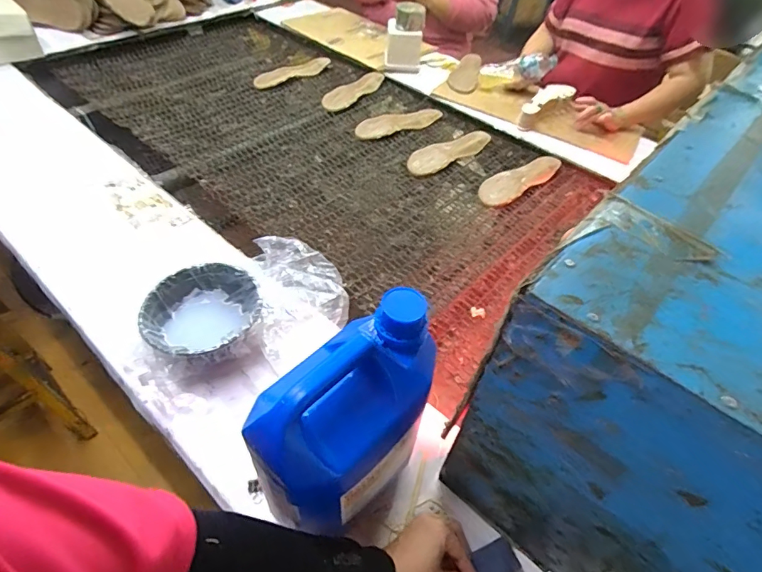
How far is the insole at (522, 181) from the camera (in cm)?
106.3
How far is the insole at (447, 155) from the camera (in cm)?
113.7
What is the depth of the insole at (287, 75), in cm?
139.9
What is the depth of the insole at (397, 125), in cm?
122.0
